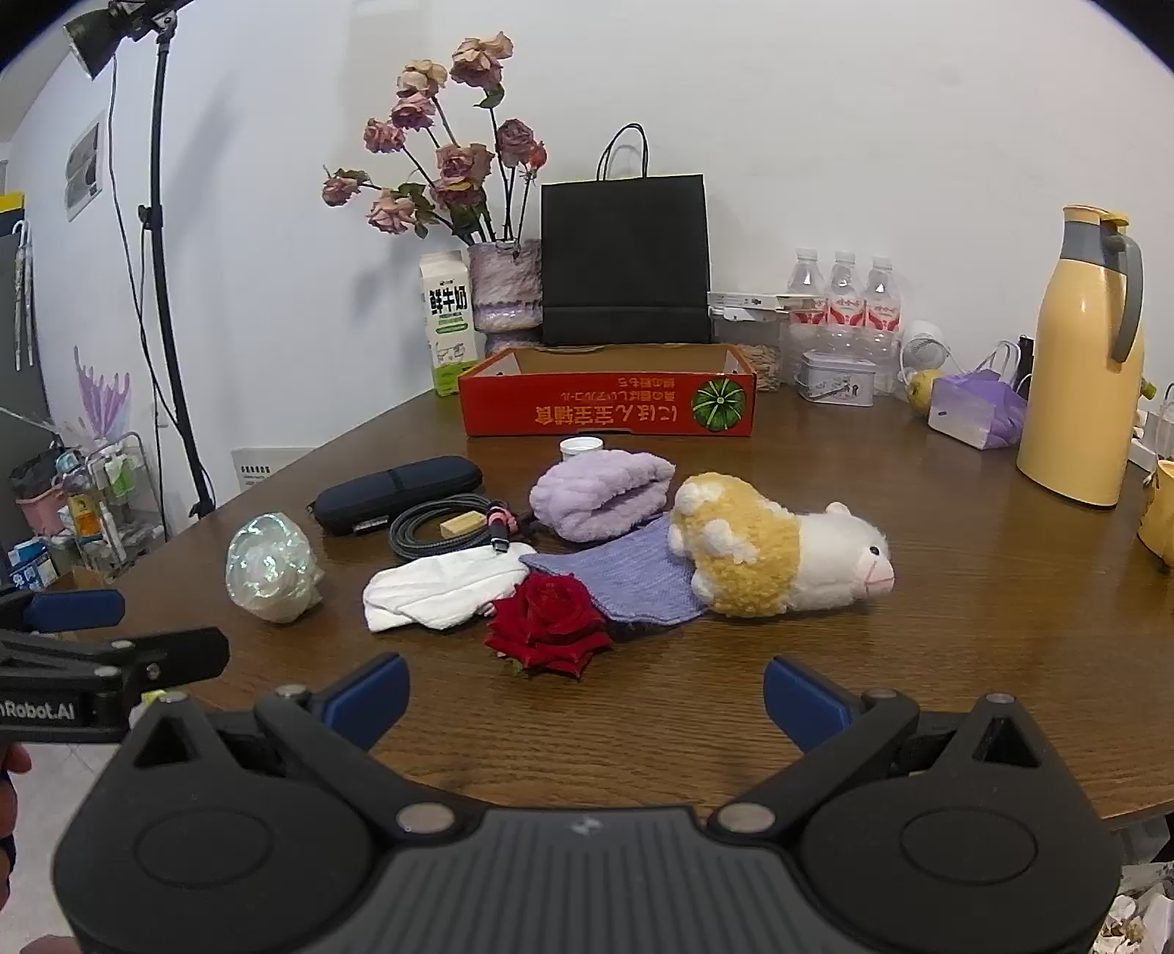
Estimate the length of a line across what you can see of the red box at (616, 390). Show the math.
True size ≈ 32.2 cm
Edges: (459, 390), (754, 390)
Apparent size = 754 - 459 = 295 px
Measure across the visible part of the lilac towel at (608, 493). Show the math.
True size ≈ 10.1 cm
Edges: (531, 504), (668, 486)
Apparent size = √((668 - 531)² + (504 - 486)²) = 138 px
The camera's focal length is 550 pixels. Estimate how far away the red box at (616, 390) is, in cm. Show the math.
Depth = focal length · true size / apparent size = 550 · 32.2 / 295 = 60.0 cm
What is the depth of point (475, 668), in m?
0.265
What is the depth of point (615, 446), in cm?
55.7
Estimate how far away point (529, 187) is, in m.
0.800
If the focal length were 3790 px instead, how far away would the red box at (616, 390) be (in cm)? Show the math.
Depth = focal length · true size / apparent size = 3790 · 32.2 / 295 = 413.7 cm
